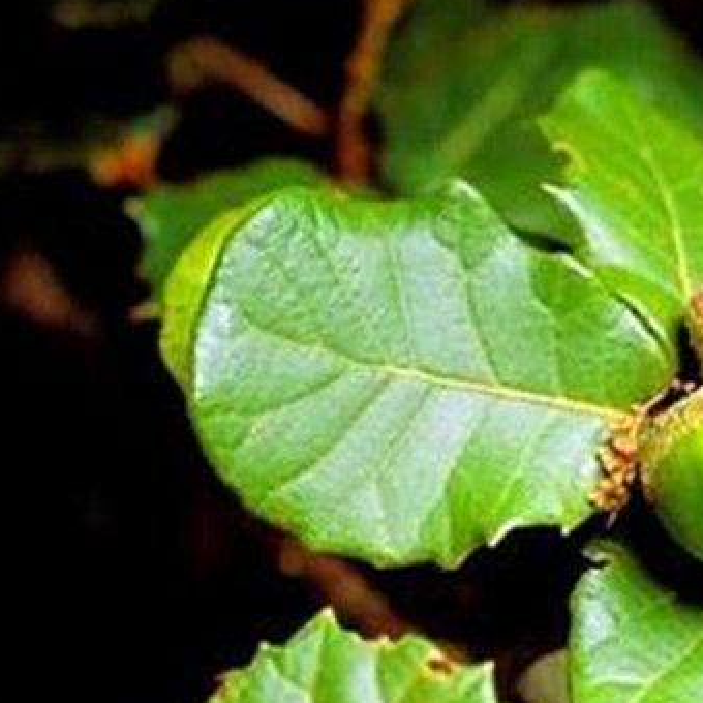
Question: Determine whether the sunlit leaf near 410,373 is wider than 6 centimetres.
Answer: No

